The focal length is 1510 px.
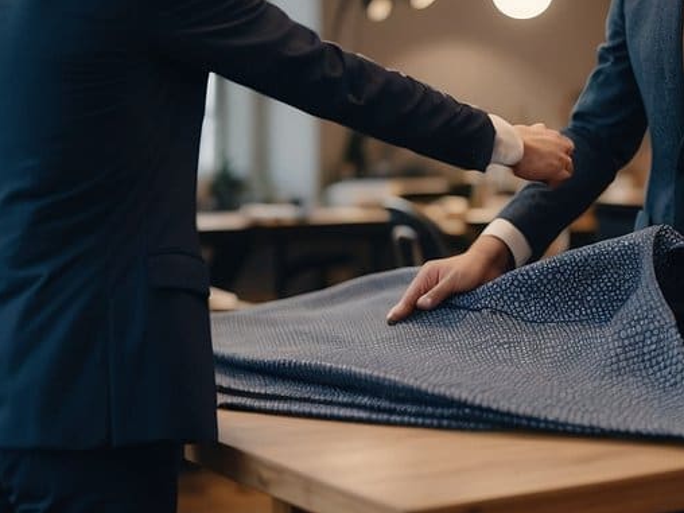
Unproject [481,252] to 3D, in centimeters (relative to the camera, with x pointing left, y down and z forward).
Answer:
(-19, -1, 209)

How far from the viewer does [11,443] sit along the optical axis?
168 cm

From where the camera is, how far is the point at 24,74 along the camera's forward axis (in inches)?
65.1

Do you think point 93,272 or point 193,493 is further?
point 193,493

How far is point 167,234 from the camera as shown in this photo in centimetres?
169

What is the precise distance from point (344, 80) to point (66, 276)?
0.38 metres

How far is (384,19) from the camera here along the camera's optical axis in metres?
7.42

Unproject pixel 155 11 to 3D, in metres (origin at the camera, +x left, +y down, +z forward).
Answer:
(0.20, -0.26, 1.64)

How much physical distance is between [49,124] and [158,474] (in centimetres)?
41

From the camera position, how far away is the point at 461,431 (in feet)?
5.47

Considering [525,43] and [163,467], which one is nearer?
[163,467]

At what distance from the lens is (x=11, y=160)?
1.68 m

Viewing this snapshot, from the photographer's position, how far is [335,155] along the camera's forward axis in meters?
7.39

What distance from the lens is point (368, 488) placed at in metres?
1.41

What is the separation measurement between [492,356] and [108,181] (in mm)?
518

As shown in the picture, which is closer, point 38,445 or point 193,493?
point 38,445

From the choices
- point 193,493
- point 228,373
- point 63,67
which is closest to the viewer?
point 63,67

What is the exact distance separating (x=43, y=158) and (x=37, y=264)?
0.12 metres

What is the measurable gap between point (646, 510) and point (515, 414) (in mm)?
218

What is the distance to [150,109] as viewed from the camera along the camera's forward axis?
168cm

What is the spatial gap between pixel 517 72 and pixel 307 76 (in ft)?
20.3

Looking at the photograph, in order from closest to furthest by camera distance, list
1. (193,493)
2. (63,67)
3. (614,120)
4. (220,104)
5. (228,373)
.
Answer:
1. (63,67)
2. (228,373)
3. (614,120)
4. (193,493)
5. (220,104)

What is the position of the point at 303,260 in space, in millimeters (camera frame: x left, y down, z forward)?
(159, 16, 6354)
